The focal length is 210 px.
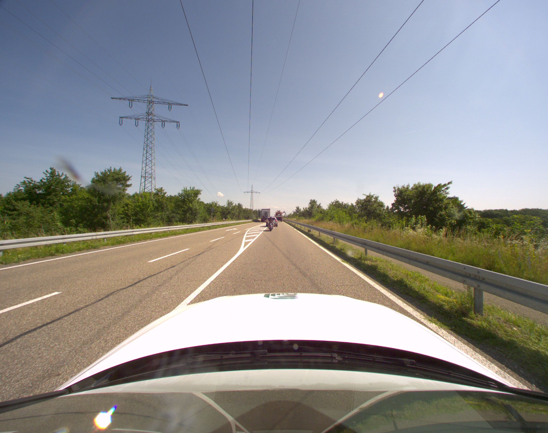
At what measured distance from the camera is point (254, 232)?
67.0 feet

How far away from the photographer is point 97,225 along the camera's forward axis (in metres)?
20.1

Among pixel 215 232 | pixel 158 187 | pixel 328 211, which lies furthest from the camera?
pixel 328 211

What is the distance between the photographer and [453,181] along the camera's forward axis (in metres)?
20.3

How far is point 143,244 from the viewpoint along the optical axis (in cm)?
1194

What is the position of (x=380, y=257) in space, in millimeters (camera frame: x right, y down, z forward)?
(3765, 1545, 7549)

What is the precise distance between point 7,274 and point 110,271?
2.53 metres

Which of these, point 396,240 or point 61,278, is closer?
point 61,278

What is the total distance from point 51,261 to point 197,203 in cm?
2754

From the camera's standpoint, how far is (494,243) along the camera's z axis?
6202 millimetres

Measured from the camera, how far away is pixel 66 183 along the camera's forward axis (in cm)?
2738

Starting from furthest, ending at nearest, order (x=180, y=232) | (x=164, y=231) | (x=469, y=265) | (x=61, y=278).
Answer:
1. (x=180, y=232)
2. (x=164, y=231)
3. (x=469, y=265)
4. (x=61, y=278)

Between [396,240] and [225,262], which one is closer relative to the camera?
[225,262]

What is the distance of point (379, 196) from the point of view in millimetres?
37132

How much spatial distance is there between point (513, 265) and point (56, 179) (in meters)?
42.8

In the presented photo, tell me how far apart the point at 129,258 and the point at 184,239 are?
692 cm

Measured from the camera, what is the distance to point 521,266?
517 cm

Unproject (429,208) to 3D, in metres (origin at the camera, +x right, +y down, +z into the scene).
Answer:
(14.81, -0.61, 19.98)

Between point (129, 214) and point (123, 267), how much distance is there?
22.8 metres

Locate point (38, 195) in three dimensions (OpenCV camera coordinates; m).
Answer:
(-31.15, -2.59, 26.73)

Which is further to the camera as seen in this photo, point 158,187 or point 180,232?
point 158,187

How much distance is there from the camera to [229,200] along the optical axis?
184 feet

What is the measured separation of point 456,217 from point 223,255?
2047cm
